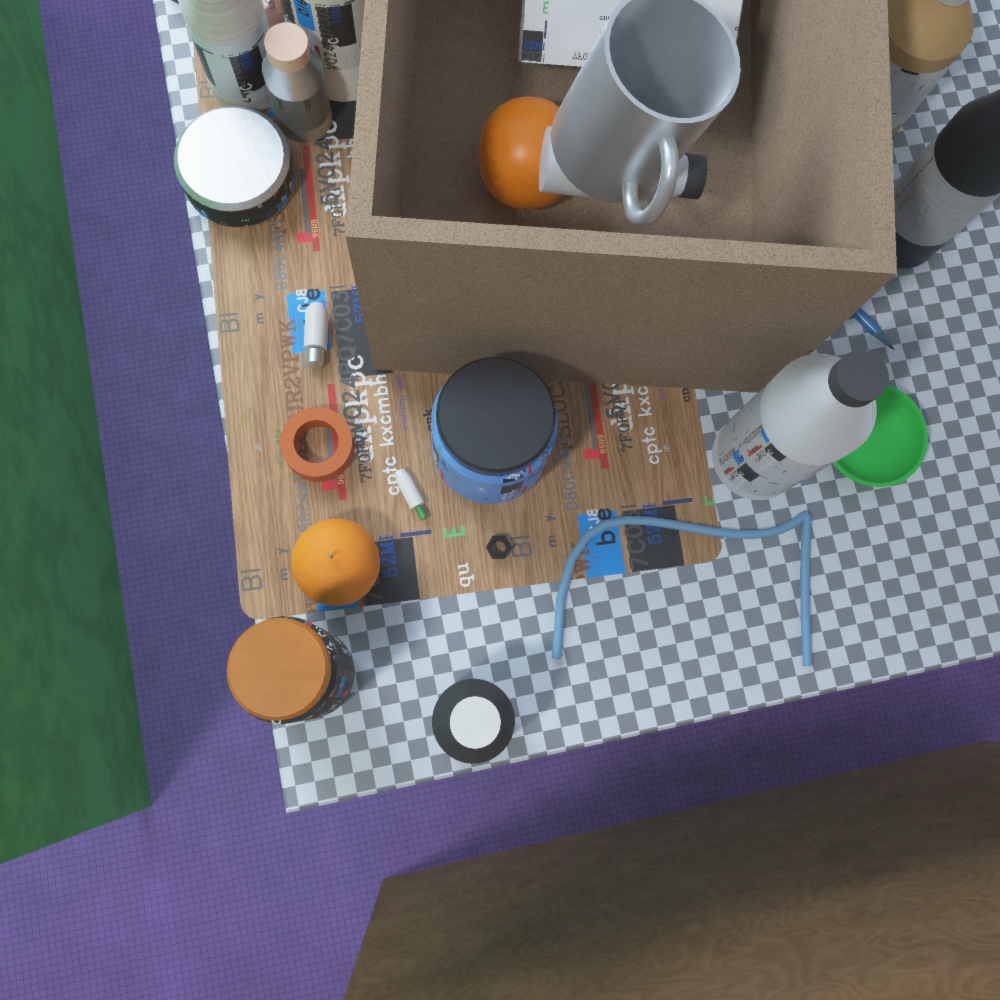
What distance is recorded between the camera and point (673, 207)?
779 millimetres

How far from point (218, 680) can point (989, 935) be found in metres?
1.047

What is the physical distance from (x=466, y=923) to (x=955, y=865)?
1.534 ft

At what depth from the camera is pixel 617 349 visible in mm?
677

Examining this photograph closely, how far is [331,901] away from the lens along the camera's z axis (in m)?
1.363

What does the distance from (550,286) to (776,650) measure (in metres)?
0.322

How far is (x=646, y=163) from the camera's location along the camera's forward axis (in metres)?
0.603

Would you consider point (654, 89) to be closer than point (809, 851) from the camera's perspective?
Yes

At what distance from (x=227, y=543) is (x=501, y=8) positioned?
890mm

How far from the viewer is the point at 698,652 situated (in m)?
0.716

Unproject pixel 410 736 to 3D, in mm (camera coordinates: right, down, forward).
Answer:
(-63, 166, 693)

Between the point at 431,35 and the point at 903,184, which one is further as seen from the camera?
the point at 431,35

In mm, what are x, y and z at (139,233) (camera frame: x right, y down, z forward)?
(-559, -413, 1534)

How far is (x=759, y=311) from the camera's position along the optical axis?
0.601m

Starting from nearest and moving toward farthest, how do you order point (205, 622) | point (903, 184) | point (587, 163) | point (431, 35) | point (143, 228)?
point (587, 163), point (903, 184), point (431, 35), point (205, 622), point (143, 228)

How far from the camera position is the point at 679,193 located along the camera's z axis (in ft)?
2.267

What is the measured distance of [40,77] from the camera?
5.010 feet
